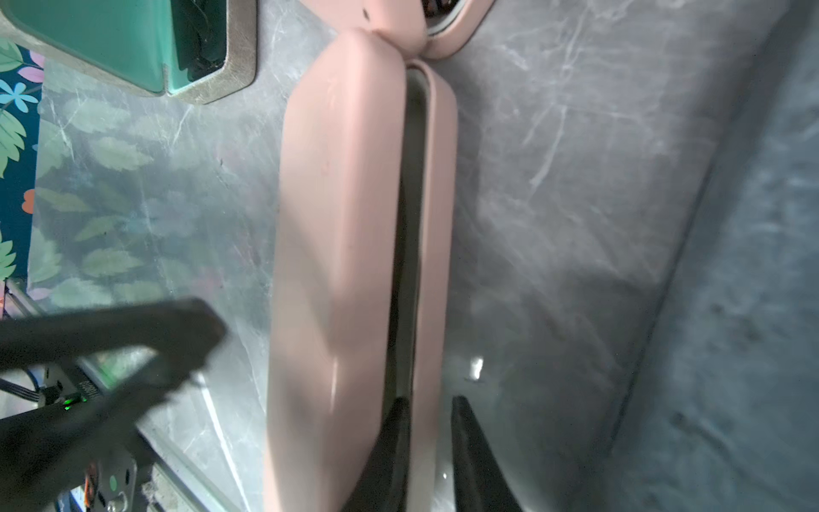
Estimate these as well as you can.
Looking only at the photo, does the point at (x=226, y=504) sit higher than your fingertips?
No.
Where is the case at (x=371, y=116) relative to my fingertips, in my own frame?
Left 1.3 centimeters, then up 8.4 centimeters, then forward 2.0 centimeters.
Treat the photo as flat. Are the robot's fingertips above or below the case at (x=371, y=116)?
Below.
